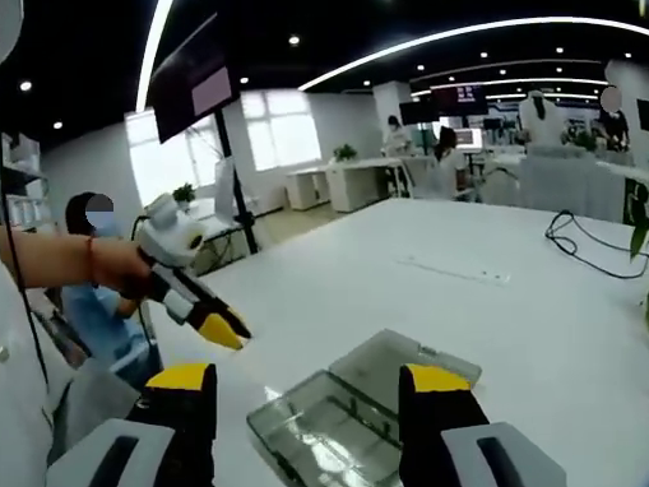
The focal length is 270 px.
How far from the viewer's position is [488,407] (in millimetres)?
231

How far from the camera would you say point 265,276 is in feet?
2.37

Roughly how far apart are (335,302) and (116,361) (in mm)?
806

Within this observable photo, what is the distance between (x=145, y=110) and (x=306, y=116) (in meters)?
3.41

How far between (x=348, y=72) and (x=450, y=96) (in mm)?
3578

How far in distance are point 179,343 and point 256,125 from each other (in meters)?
5.30

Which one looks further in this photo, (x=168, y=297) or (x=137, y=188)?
(x=137, y=188)

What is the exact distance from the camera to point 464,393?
0.07 metres

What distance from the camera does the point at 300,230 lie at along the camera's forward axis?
381.4cm

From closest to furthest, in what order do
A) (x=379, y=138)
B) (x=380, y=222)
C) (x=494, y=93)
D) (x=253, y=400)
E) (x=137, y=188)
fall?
(x=253, y=400), (x=380, y=222), (x=137, y=188), (x=494, y=93), (x=379, y=138)

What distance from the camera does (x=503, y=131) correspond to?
5064 millimetres

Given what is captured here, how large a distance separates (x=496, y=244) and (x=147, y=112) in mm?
5445

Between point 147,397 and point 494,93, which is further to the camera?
point 494,93

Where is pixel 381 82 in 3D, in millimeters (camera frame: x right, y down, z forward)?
(1411, -3817, 5488)

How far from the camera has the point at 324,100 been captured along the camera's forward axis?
18.869 feet

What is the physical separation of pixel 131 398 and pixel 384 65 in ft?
20.34

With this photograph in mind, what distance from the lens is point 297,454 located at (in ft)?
0.76

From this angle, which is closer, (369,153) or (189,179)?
(189,179)

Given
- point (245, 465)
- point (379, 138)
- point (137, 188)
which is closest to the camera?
point (245, 465)

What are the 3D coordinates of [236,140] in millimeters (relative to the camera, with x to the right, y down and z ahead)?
(-1685, -2005, 4777)

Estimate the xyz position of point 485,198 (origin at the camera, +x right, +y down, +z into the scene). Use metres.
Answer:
(1.642, -0.461, 2.376)

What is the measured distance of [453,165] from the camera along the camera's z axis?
77.34 inches

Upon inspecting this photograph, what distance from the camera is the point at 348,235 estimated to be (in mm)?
923
